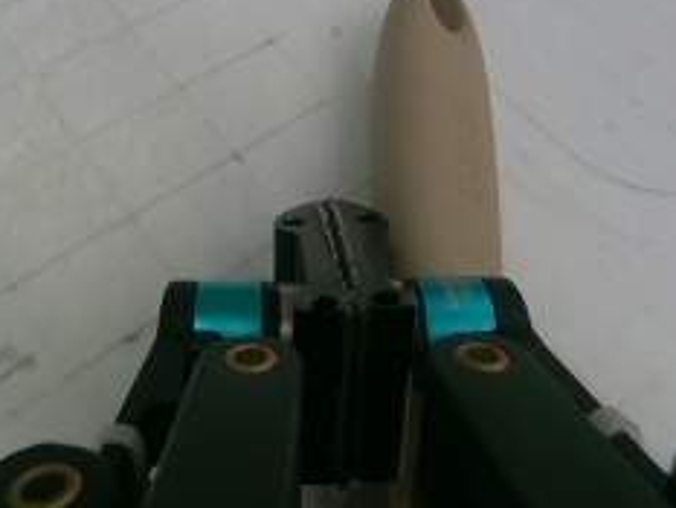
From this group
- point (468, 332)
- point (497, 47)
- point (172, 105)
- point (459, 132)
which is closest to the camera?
point (468, 332)

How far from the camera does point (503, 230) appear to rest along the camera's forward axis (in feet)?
0.411

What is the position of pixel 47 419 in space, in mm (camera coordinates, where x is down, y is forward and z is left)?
(26, 95, 45)

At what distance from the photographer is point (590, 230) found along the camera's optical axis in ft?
0.424

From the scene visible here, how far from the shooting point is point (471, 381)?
6.4 centimetres

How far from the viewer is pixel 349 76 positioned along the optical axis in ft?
0.438

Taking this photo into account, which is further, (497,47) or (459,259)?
(497,47)

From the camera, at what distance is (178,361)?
0.238 feet

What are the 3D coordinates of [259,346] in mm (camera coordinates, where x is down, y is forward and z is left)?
(10, 68, 9)

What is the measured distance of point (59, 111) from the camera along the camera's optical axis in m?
0.117

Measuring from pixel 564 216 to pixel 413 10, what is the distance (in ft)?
0.169

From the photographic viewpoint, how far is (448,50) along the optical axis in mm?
103

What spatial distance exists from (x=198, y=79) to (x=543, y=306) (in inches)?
3.14

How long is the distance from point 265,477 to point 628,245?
101 millimetres

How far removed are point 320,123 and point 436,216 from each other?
0.148ft

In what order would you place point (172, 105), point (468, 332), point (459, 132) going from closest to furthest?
point (468, 332) → point (459, 132) → point (172, 105)

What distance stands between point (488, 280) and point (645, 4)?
0.384ft

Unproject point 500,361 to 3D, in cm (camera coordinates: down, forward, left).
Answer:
(1.1, 6.8, -1.7)

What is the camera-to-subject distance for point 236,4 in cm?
13.6

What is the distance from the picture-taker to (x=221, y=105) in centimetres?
12.4

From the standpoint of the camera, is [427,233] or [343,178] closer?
[427,233]

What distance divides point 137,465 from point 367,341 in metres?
0.028

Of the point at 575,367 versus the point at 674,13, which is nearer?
the point at 575,367
